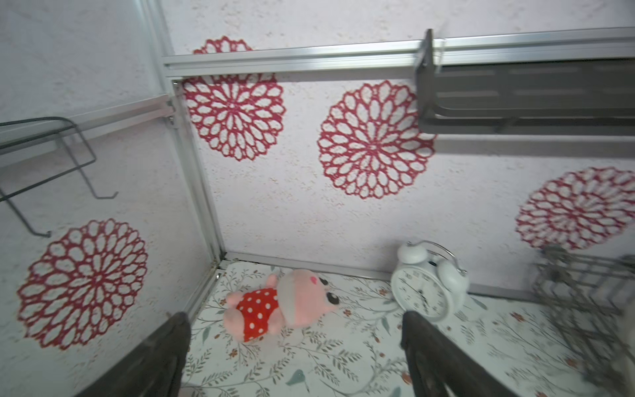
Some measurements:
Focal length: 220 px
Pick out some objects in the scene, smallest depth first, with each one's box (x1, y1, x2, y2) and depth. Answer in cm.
- white alarm clock: [391, 241, 469, 322], 38.0 cm
- pink plush toy: [224, 269, 339, 342], 38.4 cm

